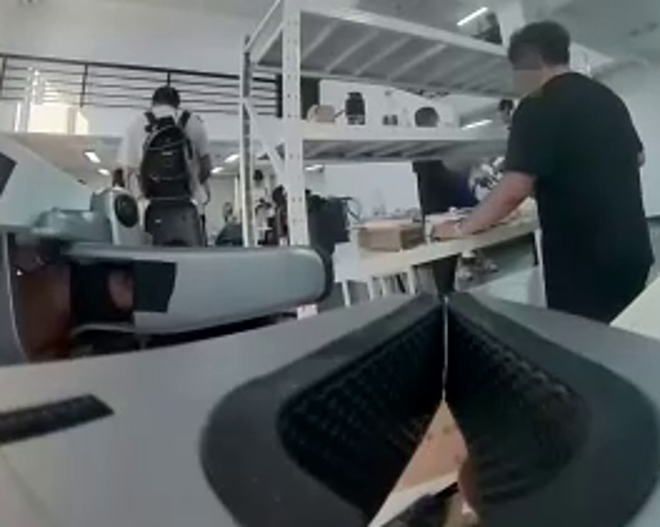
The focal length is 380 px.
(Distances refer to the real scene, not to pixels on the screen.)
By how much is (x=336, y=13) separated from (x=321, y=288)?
1285 millimetres

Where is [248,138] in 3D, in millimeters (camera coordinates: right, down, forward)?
(-366, -510, 1607)

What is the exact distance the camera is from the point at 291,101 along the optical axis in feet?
3.541

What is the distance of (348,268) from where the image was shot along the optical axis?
3.965ft

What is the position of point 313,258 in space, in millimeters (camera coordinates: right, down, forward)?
(-7, -2, 167)

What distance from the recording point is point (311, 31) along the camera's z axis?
127.1cm

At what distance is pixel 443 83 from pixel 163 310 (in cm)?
224.6

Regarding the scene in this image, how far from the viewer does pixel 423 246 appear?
4.373ft

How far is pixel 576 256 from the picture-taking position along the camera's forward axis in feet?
3.797

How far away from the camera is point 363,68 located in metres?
1.708

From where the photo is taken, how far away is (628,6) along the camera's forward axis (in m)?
2.411

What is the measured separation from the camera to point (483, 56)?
1.527 metres

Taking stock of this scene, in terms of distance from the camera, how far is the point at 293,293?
0.162 m

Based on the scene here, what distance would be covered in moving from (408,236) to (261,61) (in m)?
1.017

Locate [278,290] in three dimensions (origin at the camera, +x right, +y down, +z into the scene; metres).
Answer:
(-0.020, 0.011, 0.159)
